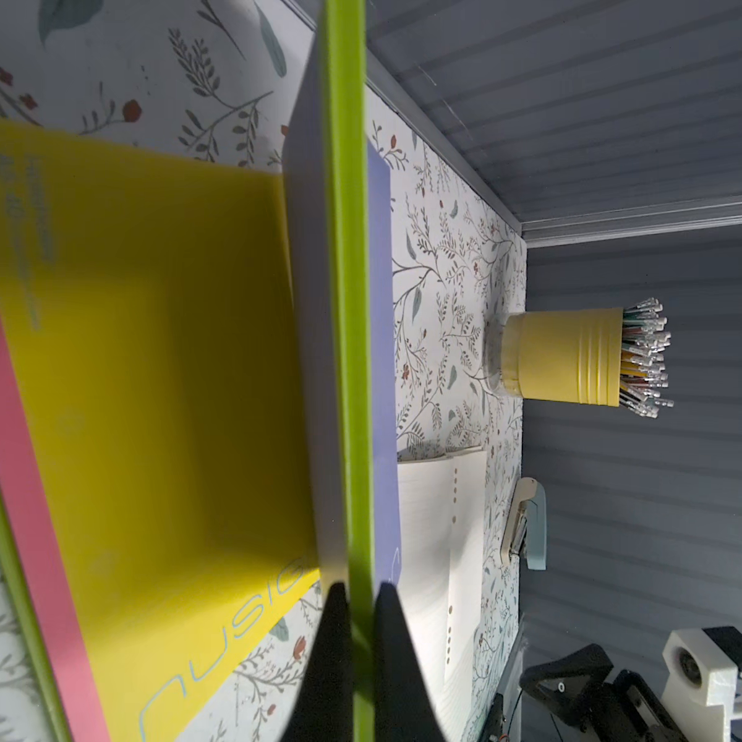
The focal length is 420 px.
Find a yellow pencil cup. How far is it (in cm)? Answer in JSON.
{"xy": [562, 349], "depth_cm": 50.1}
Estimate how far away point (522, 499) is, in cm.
73.2
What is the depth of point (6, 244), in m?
0.115
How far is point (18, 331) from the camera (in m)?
0.119
